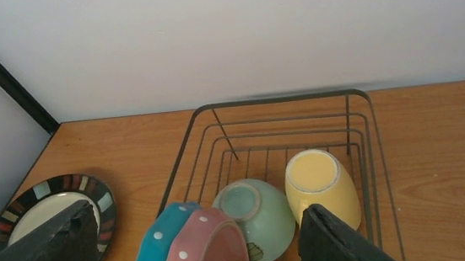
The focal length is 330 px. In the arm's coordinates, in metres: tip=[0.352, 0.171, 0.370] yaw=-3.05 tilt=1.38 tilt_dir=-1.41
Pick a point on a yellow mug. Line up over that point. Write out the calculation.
Yellow mug: pixel (317, 178)
Where the gripper would land: below the image
Gap right in the image ~ 0.044 m
Gap up in the image ~ 0.166 m
Image right, in the arm's axes = (cos(yaw), sin(yaw)) = (cos(-3.05), sin(-3.05)) = (-0.996, -0.091)
Image up, in the arm's axes = (-sin(yaw), cos(yaw)) = (0.091, -0.996)
Move = gap right * image right + gap up * image up = 0.044 * (-0.996, -0.091) + 0.166 * (0.091, -0.996) = (-0.029, -0.169) m
New position = tip + move = (0.352, 0.171) + (-0.029, -0.169) = (0.323, 0.002) m
Length of the move = sqrt((-0.029)**2 + (-0.169)**2) = 0.171 m
Already lined up (within 0.02 m)? 0.171 >= 0.02, so no
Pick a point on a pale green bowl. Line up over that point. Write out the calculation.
Pale green bowl: pixel (251, 202)
Where the gripper would land: below the image
Gap right in the image ~ -0.037 m
Gap up in the image ~ 0.185 m
Image right, in the arm's axes = (cos(yaw), sin(yaw)) = (cos(-3.05), sin(-3.05)) = (-0.996, -0.091)
Image up, in the arm's axes = (-sin(yaw), cos(yaw)) = (0.091, -0.996)
Move = gap right * image right + gap up * image up = -0.037 * (-0.996, -0.091) + 0.185 * (0.091, -0.996) = (0.054, -0.181) m
New position = tip + move = (0.352, 0.171) + (0.054, -0.181) = (0.406, -0.010) m
Length of the move = sqrt(0.054**2 + (-0.181)**2) = 0.189 m
Already lined up (within 0.02 m)? 0.189 >= 0.02, so no
